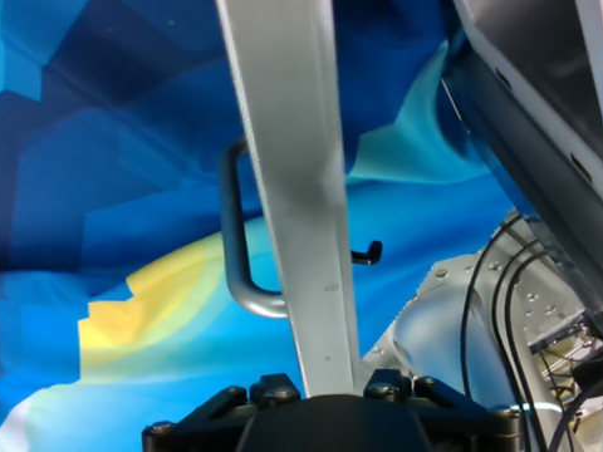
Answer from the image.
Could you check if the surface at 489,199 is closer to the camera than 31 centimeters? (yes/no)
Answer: No.
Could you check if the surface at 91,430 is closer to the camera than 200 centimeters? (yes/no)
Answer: Yes.
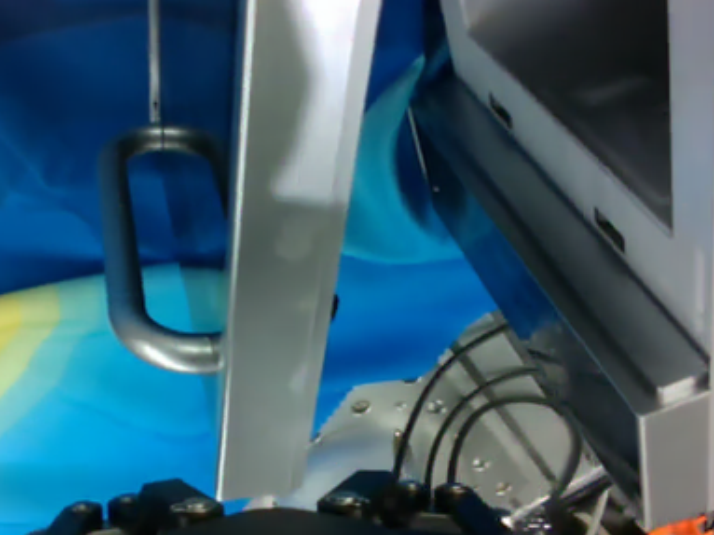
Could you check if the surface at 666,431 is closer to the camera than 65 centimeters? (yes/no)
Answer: Yes.
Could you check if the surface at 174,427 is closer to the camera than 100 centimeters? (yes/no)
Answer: Yes.
